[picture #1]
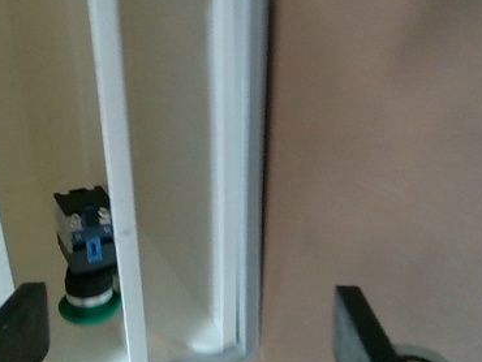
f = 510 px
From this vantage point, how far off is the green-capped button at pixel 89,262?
29.9 cm
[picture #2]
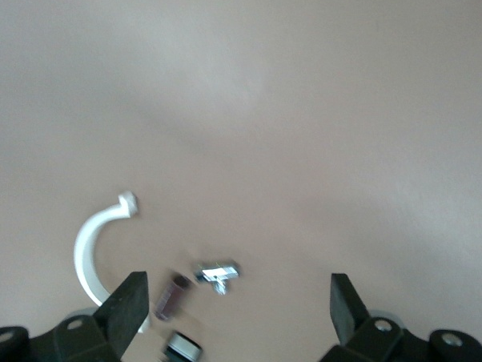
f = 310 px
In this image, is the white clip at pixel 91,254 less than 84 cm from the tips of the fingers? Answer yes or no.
Yes
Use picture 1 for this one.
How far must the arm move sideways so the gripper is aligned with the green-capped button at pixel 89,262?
6.8 cm left
